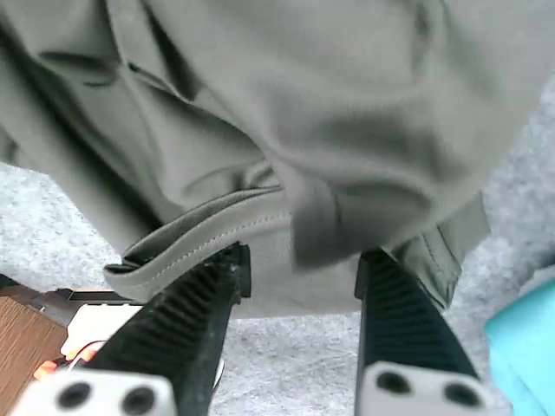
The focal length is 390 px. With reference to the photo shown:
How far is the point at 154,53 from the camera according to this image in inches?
4.02

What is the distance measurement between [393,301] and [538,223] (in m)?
0.090

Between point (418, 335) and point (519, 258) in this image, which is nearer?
point (418, 335)

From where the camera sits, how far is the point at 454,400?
2.85 inches

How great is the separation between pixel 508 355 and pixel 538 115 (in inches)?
3.35

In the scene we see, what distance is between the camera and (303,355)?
0.814 ft

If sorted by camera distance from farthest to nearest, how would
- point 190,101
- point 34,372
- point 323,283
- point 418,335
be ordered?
1. point 34,372
2. point 323,283
3. point 190,101
4. point 418,335

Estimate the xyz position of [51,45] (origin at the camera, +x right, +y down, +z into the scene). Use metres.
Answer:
(-0.057, -0.041, 0.102)

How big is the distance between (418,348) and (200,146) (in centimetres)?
9.2

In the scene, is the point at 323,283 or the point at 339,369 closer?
the point at 323,283

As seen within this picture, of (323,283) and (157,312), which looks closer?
(157,312)

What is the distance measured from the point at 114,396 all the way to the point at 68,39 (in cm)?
8.6

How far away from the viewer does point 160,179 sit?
15.0 centimetres

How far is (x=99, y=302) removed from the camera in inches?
9.58

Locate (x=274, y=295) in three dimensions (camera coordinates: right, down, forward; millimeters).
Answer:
(1, 44, 185)

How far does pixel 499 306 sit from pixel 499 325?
4.8 cm

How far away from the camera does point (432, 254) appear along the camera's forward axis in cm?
16.1

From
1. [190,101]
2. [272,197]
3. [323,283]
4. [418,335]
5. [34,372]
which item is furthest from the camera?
[34,372]

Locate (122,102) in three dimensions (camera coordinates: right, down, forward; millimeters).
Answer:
(-51, -34, 135)

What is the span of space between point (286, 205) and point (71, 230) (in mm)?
123

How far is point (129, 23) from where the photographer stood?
98mm

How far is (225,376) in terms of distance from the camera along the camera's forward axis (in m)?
0.271

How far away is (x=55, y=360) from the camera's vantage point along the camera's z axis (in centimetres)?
26.4
